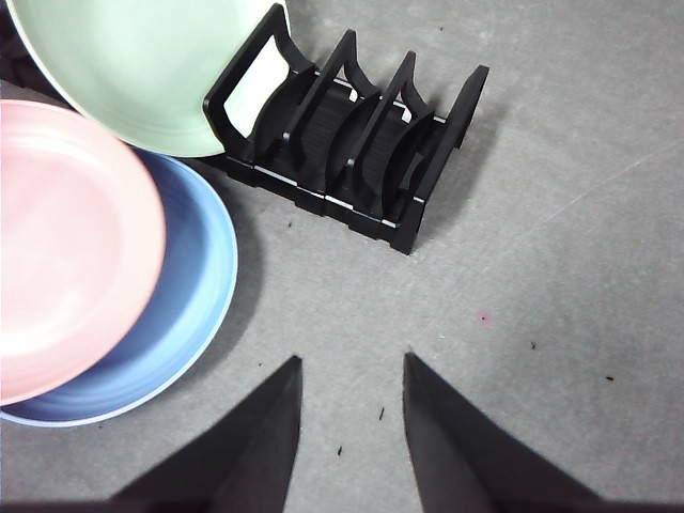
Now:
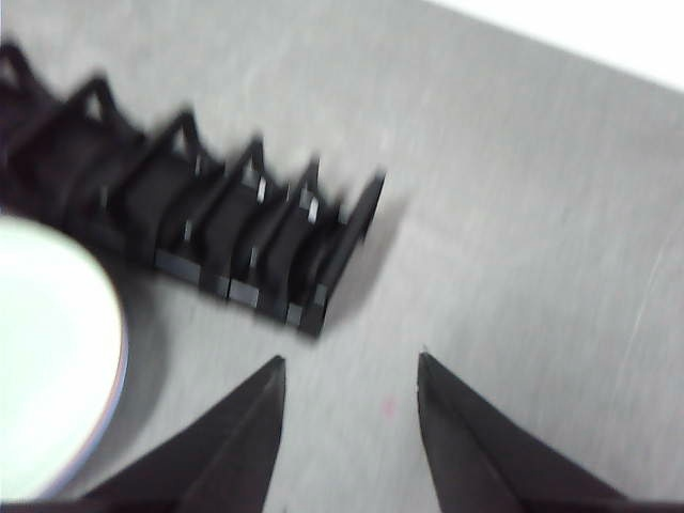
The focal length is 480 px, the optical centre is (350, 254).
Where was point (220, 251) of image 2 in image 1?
[315, 158]
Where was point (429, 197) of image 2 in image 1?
[533, 96]
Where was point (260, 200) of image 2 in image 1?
[353, 100]
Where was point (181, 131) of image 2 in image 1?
[272, 31]
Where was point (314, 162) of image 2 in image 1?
[410, 57]
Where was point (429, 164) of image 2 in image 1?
[535, 58]
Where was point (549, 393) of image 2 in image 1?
[658, 309]
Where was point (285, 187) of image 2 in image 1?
[380, 86]
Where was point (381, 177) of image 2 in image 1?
[482, 74]
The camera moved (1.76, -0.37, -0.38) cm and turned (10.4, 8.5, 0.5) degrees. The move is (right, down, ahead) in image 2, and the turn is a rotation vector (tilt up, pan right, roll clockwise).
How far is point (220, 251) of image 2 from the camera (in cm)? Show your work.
In image 1: (315, 158)
Lens distortion: small
Without the rotation = (315, 158) rotated by (-10.4, -8.5, -0.5) degrees = (243, 246)
Disparity in x = 243 - 220 = 23 px
Pixels from centre = 243 - 350 = -107 px
Depth = (focal length * move right - pixels from centre * move ahead) / disparity = (480 * 1.76 - (-107) * (-0.38)) / 23 = (844.8 - 40.66) / 23 = 804.14 / 23 = 35.0 cm
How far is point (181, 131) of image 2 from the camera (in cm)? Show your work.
In image 1: (272, 31)
Lens distortion: small
Without the rotation = (272, 31) rotated by (-10.4, -8.5, -0.5) degrees = (202, 125)
Disparity in x = 202 - 181 = 21 px
Pixels from centre = 202 - 350 = -148 px
Depth = (focal length * move right - pixels from centre * move ahead) / disparity = (480 * 1.76 - (-148) * (-0.38)) / 21 = (844.8 - 56.24) / 21 = 788.56 / 21 = 37.6 cm
